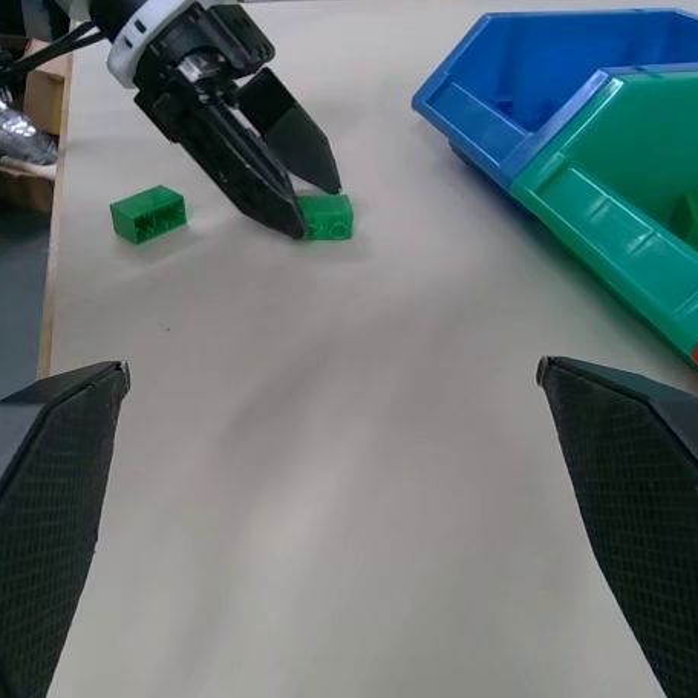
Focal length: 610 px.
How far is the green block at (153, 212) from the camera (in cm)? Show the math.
True size ≈ 3.4 cm
Opposite edges: (115, 227), (182, 202)
Apparent size = √((182 - 115)² + (227 - 202)²) = 72 px
Depth = focal length × true size / apparent size = 610 × 3.4 / 72 = 28.8 cm
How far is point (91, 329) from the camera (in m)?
0.240
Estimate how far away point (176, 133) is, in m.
0.278
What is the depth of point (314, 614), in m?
0.158
